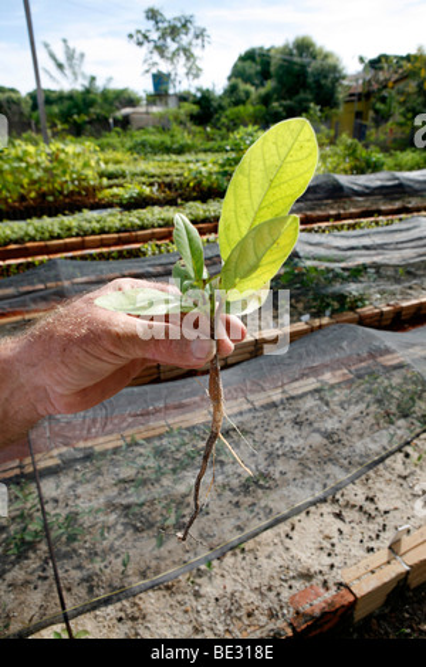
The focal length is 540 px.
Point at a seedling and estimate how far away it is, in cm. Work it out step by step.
Pixel: (239, 251)
Edges: (179, 538), (296, 118)
Apparent span = sqrt((296 - 179)^2 + (538 - 118)^2) = 436 px
Real span: about 27.8 cm
Depth = focal length * real span / apparent span = 540 * 27.8 / 436 = 34.4 cm
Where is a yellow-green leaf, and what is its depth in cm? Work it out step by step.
Pixel: (267, 180)
Edges: (220, 254), (308, 122)
Apparent span = sqrt((308 - 220)^2 + (254 - 122)^2) = 159 px
Real span: about 10.0 cm
Depth = focal length * real span / apparent span = 540 * 10.0 / 159 = 34.0 cm
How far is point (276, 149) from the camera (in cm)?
33.6
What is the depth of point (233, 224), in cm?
35.9
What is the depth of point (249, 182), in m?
0.35
